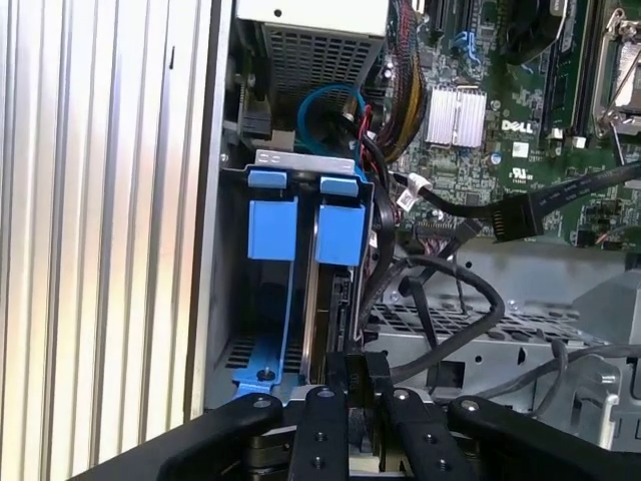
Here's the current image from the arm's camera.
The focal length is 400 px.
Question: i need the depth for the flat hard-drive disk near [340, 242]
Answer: 178 mm

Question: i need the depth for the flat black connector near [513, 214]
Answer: 128 mm

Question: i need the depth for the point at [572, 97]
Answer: 287 mm

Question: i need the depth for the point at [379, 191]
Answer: 219 mm

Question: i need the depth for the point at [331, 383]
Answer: 133 mm

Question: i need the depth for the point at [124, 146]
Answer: 316 mm

